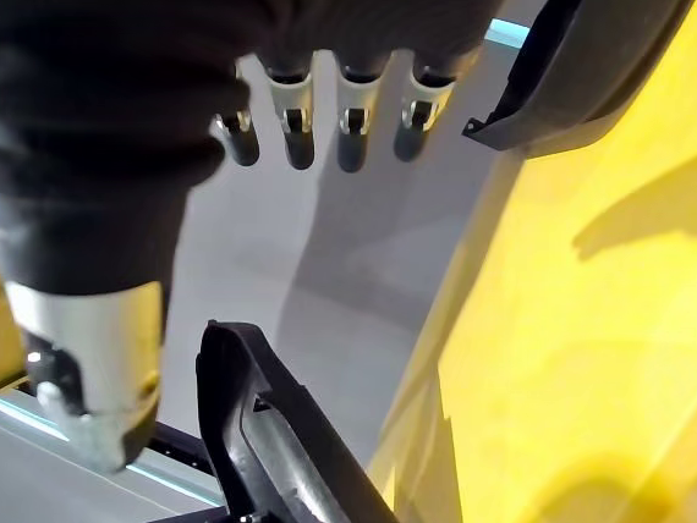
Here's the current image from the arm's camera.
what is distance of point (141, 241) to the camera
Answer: Approximately 6.4 centimeters.
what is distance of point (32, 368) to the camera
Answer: Approximately 7.2 centimeters.
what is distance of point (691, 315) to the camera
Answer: Approximately 12.7 centimeters.
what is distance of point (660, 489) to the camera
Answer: Approximately 11.7 centimeters.
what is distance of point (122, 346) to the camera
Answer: Approximately 7.3 centimeters.
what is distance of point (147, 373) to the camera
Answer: Approximately 8.2 centimeters.
